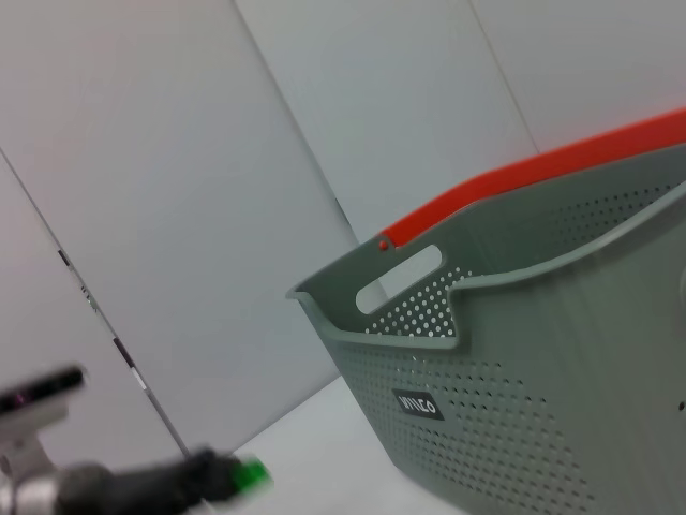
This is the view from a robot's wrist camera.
Q: is point (x=440, y=57) closer than 40cm to the camera
A: no
Q: What's the distance from my viewpoint to point (x=158, y=96), in centimeters?
A: 88.2cm
Q: Depth of point (x=355, y=366) from the viewer, in centimeters?
A: 52.2cm
